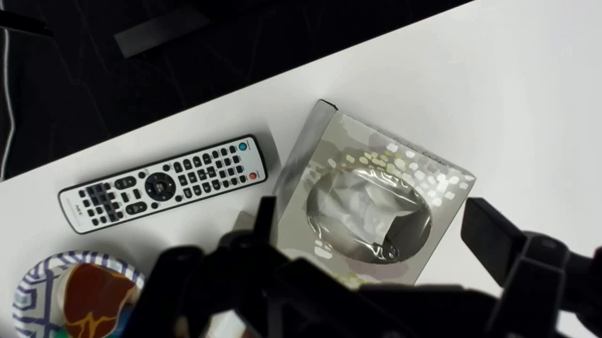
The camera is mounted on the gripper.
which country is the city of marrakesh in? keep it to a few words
it's in morocco
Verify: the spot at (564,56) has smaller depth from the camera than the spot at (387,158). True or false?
false
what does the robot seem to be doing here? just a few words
reaching toward a tissue box
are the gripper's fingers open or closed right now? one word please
open
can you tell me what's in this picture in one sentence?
a robot's black gripper is over a white table with a remote control, a patterned box with tissue showing through its oval opening, and part of a blue and white patterned bowl.
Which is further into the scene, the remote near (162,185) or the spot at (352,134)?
the remote near (162,185)
